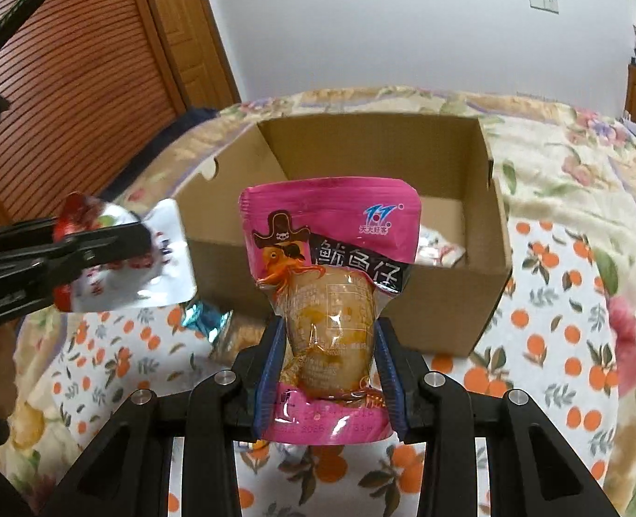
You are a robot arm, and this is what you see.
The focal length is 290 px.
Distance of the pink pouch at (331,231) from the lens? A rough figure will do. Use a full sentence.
The distance from the camera to the pink pouch at (331,231) is 12 centimetres.

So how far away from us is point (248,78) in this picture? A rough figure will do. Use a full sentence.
From the lens, point (248,78) is about 166 centimetres away.

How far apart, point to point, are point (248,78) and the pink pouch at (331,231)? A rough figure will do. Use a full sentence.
A straight line from point (248,78) to the pink pouch at (331,231) would be 204 centimetres long.

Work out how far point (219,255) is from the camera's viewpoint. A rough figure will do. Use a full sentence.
The estimated depth of point (219,255) from the camera is 22 centimetres.

